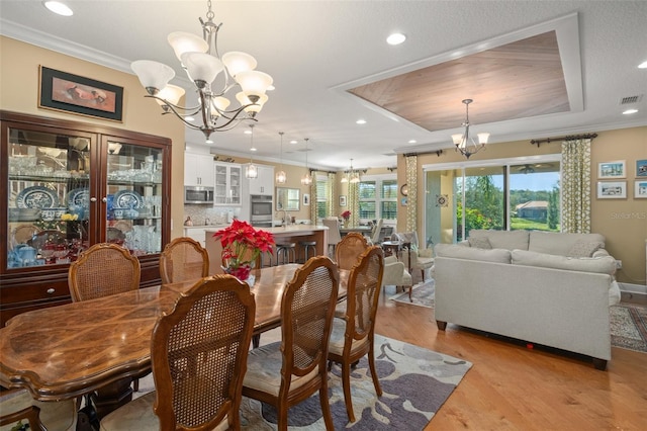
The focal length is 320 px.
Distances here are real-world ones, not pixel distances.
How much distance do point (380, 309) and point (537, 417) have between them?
223 cm

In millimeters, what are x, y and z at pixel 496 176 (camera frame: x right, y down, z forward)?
(3546, -796, 6543)

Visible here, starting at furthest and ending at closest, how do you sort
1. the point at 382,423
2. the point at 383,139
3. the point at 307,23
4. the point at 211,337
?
the point at 383,139 > the point at 307,23 > the point at 382,423 > the point at 211,337

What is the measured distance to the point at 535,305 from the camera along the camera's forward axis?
116 inches

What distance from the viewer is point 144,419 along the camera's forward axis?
49.3 inches

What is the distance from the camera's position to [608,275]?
2.63 meters

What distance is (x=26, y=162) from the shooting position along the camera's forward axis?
2461 millimetres

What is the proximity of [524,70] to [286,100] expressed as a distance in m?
2.66

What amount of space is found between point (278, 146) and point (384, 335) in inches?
195

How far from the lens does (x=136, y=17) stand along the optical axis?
229 cm

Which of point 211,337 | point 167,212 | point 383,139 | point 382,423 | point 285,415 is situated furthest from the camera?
point 383,139

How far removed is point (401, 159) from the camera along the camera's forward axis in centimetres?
769

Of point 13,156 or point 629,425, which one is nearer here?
point 629,425

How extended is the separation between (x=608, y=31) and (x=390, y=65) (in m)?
1.67

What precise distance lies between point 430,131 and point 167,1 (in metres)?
4.83

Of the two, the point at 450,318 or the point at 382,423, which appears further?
the point at 450,318

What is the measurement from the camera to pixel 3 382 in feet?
3.53

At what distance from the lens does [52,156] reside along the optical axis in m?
2.61

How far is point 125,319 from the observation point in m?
1.58

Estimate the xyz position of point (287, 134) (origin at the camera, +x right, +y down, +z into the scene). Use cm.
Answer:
(-67, -151, 593)

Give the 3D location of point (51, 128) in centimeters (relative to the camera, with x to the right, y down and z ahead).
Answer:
(-213, -67, 250)

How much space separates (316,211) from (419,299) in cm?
585

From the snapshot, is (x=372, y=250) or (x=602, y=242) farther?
(x=602, y=242)
